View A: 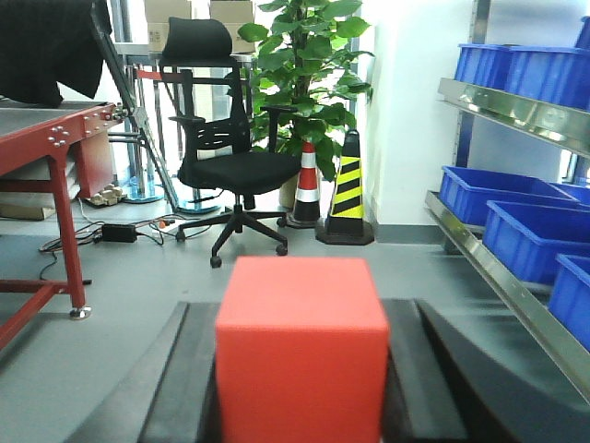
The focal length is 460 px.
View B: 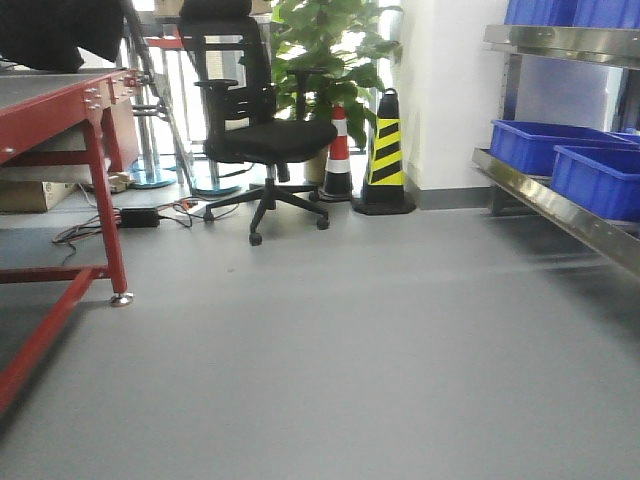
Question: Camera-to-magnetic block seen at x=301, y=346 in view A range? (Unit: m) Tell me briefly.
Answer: Somewhere near 0.08 m.

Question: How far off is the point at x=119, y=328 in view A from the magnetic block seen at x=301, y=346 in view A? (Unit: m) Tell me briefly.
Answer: Close to 1.90 m.

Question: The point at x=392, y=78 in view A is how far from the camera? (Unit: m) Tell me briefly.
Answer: 2.24 m or so.

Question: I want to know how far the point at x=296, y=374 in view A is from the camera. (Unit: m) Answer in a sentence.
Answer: I'd estimate 0.08 m.

